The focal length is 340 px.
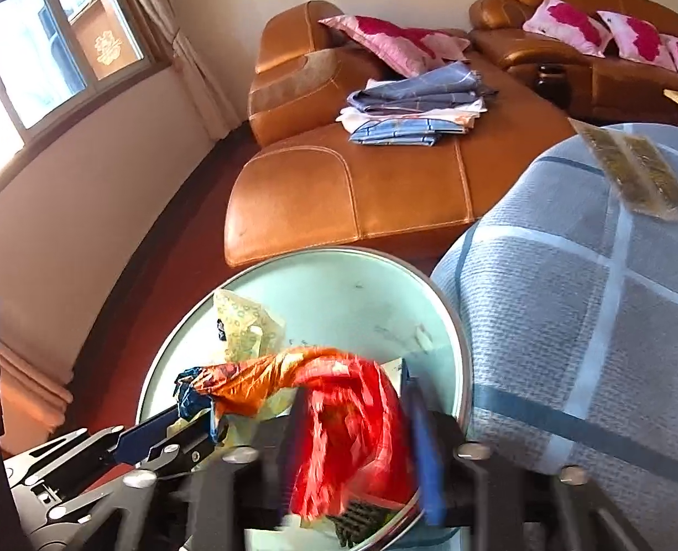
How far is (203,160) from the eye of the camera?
2203 mm

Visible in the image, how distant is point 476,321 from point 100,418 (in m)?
1.37

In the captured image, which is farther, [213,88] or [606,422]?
[213,88]

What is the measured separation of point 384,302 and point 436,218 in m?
0.50

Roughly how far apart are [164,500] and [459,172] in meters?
0.76

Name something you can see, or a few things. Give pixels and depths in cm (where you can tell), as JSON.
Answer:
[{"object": "clear packet", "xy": [634, 169]}, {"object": "blue checked cloth", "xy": [606, 357], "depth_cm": 11.9}, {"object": "basin", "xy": [358, 296], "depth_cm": 26.2}]

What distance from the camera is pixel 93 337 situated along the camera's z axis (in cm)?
121.8

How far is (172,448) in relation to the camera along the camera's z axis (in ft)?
0.41

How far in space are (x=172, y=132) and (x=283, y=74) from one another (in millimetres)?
1279

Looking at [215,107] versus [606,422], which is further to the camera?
[215,107]

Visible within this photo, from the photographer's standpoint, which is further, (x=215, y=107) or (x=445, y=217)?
(x=215, y=107)

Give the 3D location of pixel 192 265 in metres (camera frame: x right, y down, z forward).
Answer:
(-0.666, -0.056, 1.461)

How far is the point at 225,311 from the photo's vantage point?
20.1cm

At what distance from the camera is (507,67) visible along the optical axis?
4.152ft

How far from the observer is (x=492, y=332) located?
0.504 feet

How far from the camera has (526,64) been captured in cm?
121.5

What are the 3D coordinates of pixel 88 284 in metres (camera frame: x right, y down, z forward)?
(-1.148, 0.014, 1.257)

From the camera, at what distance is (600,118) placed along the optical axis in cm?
125.8
